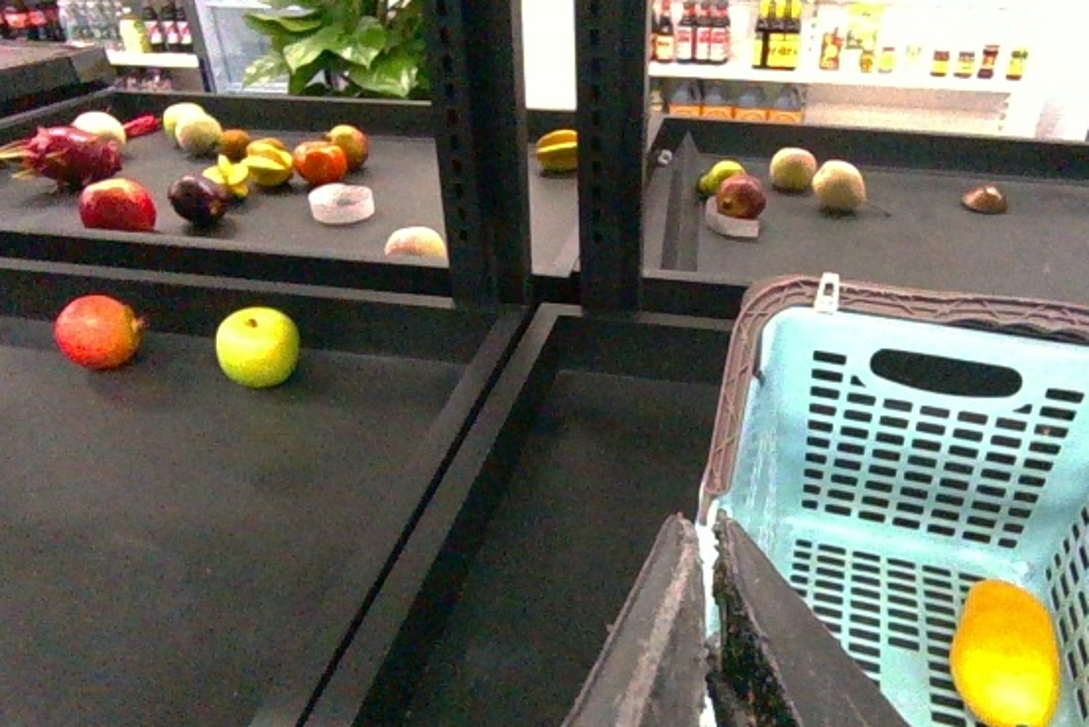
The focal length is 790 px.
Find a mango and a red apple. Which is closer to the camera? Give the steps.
Mango: at (1005, 657), depth: about 48.8 cm
Red apple: at (95, 330), depth: about 84.7 cm
Comparison: 48.8 < 84.7
Answer: mango
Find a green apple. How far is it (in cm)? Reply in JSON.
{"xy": [255, 347], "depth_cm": 81.6}
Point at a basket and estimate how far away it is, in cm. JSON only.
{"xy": [942, 463], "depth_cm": 59.8}
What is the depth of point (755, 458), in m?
0.49
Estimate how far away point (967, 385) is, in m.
0.57
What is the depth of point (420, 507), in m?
0.61
